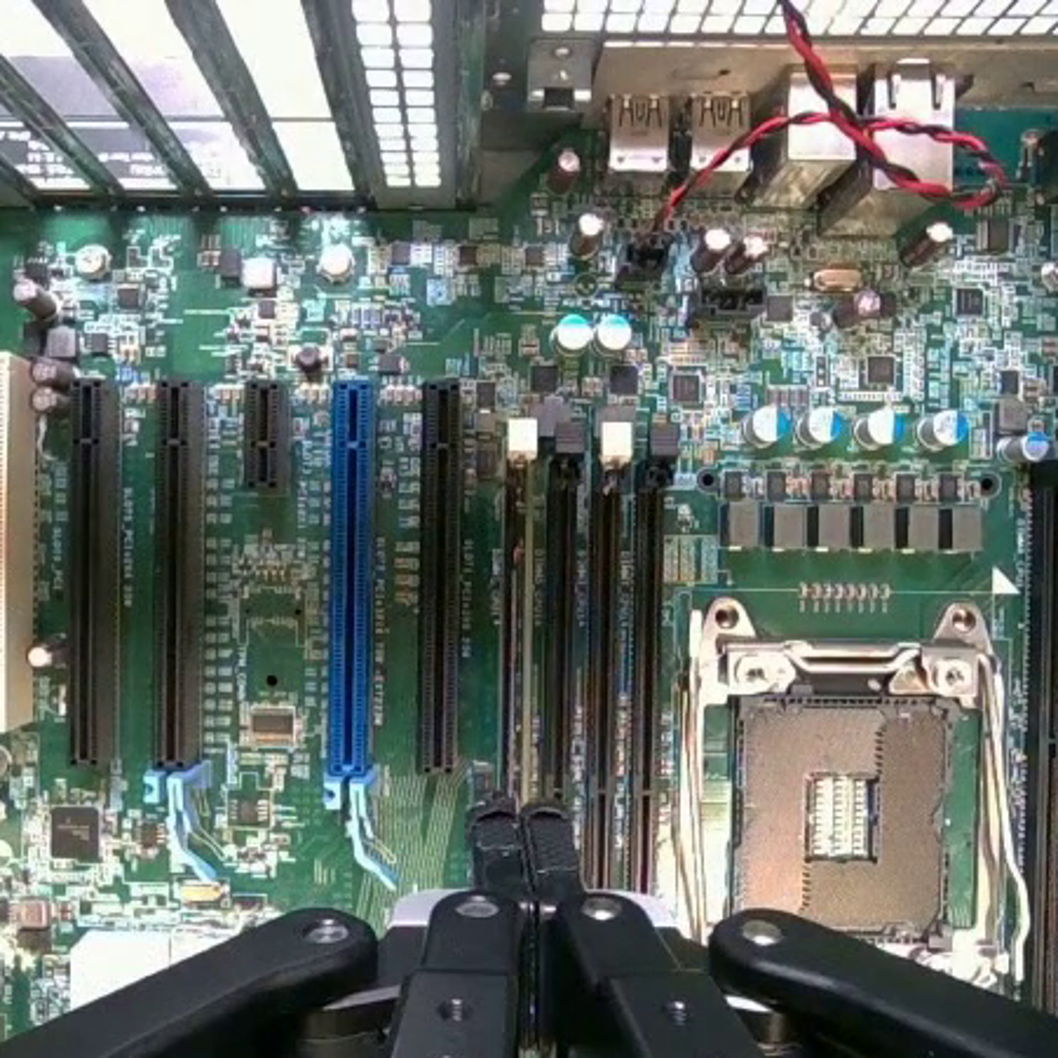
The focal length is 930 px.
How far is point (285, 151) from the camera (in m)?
0.193
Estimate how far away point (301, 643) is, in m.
0.220
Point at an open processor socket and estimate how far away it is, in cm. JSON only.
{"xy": [848, 798], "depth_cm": 21.6}
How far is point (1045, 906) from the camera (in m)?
0.215
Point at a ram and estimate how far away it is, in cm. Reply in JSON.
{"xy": [521, 634], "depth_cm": 21.6}
